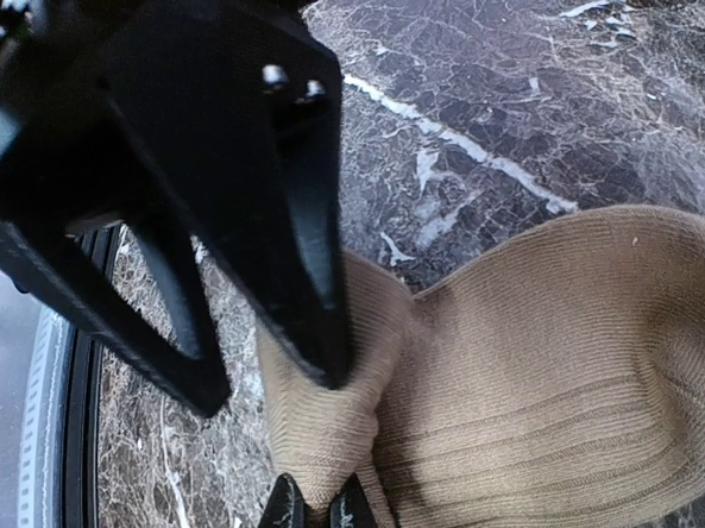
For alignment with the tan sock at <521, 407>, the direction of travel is right.
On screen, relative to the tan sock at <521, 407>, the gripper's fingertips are lower.
